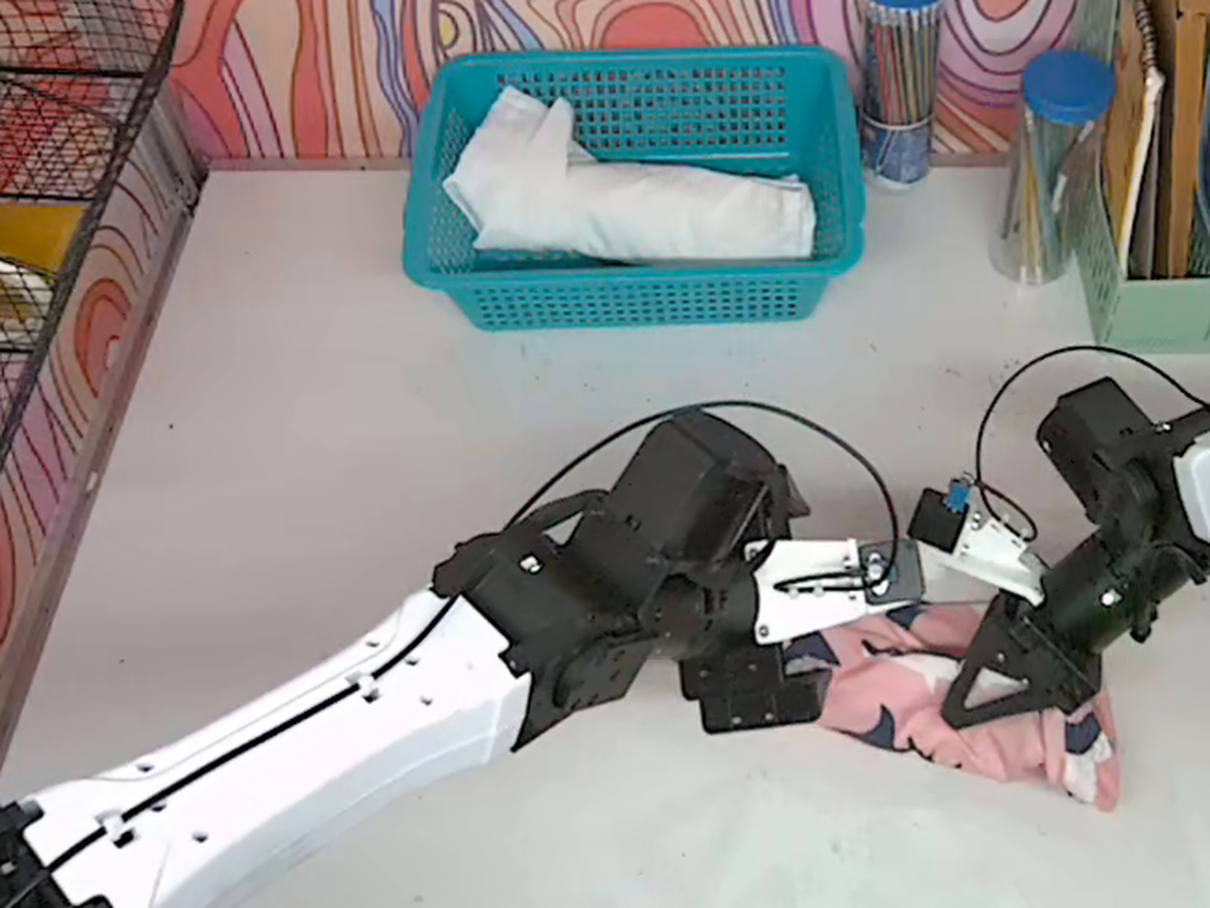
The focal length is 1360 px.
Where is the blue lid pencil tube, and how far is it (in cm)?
(901, 43), 110.9 cm
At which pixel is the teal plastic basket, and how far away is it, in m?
(794, 110), 1.188 m
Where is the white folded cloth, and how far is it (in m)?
(527, 180), 1.119 m
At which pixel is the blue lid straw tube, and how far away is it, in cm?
(1051, 147), 104.5 cm
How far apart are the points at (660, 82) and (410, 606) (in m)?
0.706
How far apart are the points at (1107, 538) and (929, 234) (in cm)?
41.2
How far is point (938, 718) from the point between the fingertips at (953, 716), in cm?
1.5
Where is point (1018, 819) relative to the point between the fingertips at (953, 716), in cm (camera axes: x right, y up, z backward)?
3.8, -5.8, 2.1
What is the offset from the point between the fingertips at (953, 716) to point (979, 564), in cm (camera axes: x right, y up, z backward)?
1.1, 10.4, 3.5
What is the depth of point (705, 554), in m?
0.634
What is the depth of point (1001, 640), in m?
0.826
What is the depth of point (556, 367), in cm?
108.6
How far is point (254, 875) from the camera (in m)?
0.471
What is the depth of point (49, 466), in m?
1.050
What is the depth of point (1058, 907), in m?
0.827
